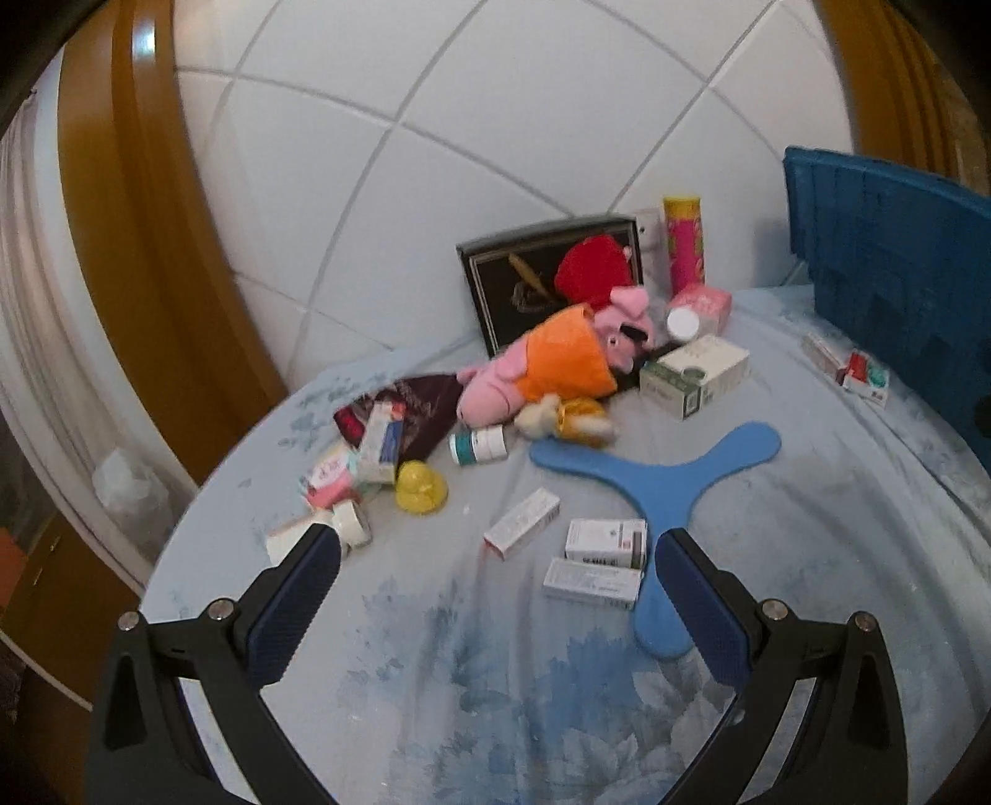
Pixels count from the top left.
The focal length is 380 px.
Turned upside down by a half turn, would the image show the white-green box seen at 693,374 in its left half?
yes
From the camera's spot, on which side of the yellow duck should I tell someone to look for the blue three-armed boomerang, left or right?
right
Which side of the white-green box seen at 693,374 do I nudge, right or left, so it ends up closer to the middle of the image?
right
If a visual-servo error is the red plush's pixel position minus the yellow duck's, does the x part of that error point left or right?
right
